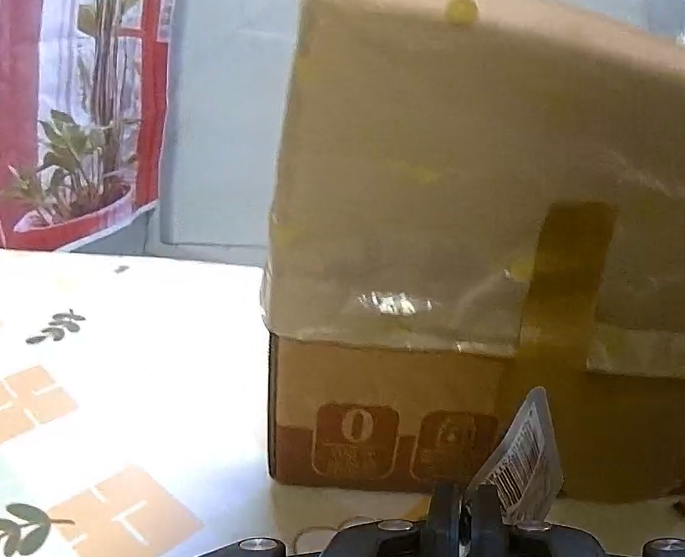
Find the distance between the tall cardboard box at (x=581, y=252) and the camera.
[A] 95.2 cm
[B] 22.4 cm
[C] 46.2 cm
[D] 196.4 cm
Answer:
[B]
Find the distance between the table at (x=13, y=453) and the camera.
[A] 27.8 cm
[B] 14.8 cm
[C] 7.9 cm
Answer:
[A]
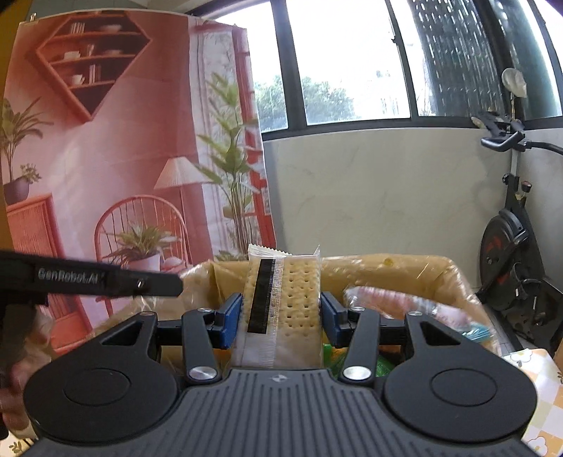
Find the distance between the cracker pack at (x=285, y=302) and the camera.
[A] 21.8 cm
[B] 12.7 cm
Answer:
[B]
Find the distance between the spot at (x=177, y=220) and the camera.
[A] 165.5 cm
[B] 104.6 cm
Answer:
[B]
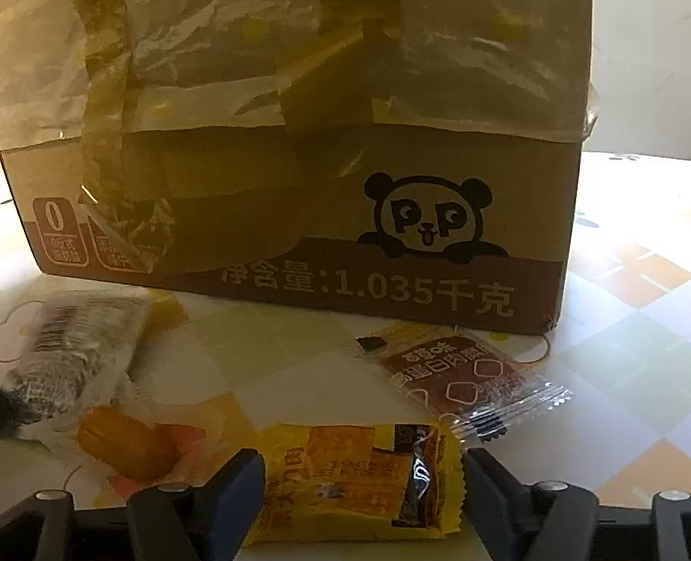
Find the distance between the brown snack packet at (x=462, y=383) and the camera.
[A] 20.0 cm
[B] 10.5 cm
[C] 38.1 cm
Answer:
[A]
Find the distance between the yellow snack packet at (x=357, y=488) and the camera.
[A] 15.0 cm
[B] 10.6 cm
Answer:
[A]
